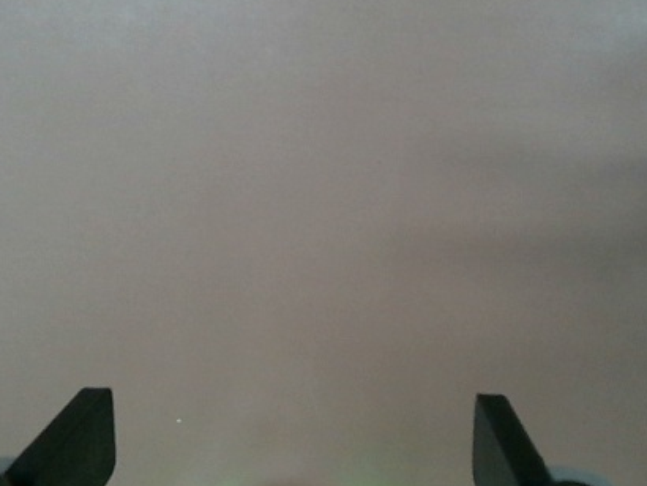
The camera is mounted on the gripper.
How far from the camera would you say the spot at pixel (x=207, y=215) is? (Unit: mm) Use a full sentence.
Answer: The spot at pixel (x=207, y=215) has a depth from the camera of 651mm.
What is the distance between the camera and the spot at pixel (x=160, y=190)? (Unit: mm) Tell me briefly.
Answer: The spot at pixel (x=160, y=190) is at a depth of 644mm.
distance camera the spot at pixel (x=5, y=441)
(Unit: mm) Use a full sentence.
Answer: Measured from the camera, the spot at pixel (x=5, y=441) is 737mm away.
how far between the spot at pixel (x=534, y=409) and the spot at pixel (x=5, y=441)
(Unit: mm) Use a full sentence.
Answer: The vector from the spot at pixel (x=534, y=409) to the spot at pixel (x=5, y=441) has a length of 616mm.
Estimate how far from the lens the spot at pixel (x=414, y=73) is. (Unit: mm) Use a full sentence.
Answer: The range from the camera to the spot at pixel (x=414, y=73) is 603mm.
Estimate the distance from the camera to the spot at pixel (x=89, y=431). (Unit: mm) Tell me briefly.
Answer: The spot at pixel (x=89, y=431) sits 141mm from the camera.
